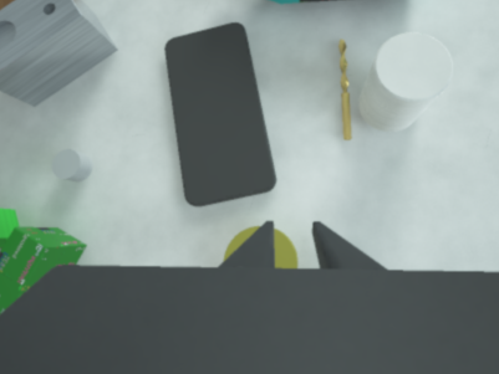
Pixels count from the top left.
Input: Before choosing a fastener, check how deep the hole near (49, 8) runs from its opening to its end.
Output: 5 mm
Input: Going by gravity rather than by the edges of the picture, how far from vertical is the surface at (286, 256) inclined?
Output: 89 deg
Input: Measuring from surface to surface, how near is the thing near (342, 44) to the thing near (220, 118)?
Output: 56 mm
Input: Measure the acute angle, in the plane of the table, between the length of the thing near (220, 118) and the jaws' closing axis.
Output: 78 deg
